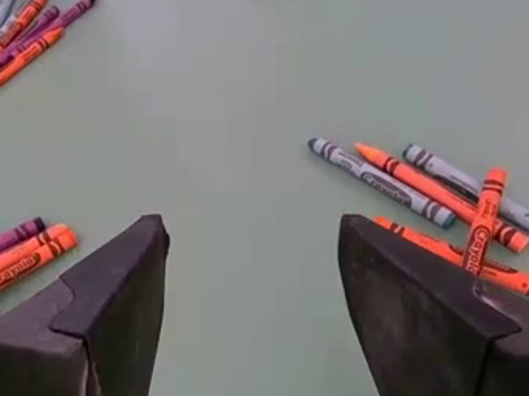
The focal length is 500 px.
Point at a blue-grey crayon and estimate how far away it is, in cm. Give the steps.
Pixel: (375, 177)
Edges: (310, 141), (452, 222)
Size in the image = √((452 - 310)² + (222 - 141)²) = 163 px
True size ≈ 8.3 cm
Distance = focal length × true size / size in the image = 500 × 8.3 / 163 = 25.5 cm
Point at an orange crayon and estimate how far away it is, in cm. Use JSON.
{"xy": [512, 238], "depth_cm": 22.8}
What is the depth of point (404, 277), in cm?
7.7
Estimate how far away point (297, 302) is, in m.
0.235
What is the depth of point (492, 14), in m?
0.325
